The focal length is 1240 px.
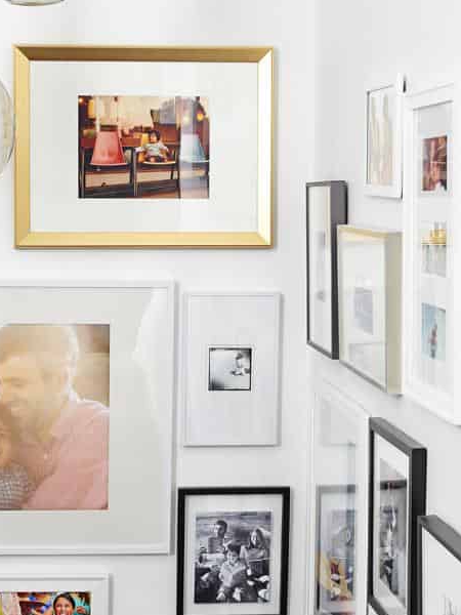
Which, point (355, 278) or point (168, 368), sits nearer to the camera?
point (355, 278)

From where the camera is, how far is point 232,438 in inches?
102

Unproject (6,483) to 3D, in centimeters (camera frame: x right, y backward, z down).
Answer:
(-46, -254, 36)

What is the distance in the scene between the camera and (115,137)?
2.53 meters

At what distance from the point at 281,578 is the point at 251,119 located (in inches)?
37.8

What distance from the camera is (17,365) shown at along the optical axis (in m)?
2.52

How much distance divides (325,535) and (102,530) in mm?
486

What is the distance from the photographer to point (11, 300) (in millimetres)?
2519

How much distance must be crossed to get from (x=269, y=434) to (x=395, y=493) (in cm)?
79

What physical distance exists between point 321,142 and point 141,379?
1.97 feet

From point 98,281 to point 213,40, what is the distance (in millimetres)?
543

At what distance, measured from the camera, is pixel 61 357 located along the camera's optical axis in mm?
2530

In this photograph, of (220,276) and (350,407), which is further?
(220,276)

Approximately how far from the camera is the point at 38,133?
2.51m

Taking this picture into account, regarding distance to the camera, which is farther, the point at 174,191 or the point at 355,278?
the point at 174,191

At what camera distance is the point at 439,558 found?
1565mm

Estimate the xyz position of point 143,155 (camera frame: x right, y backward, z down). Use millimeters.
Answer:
(-176, -2537, -309)

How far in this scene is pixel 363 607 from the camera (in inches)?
80.8

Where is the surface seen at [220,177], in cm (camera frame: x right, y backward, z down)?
(-2, -255, -26)

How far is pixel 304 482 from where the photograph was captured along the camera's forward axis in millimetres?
2608

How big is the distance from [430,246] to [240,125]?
994 millimetres
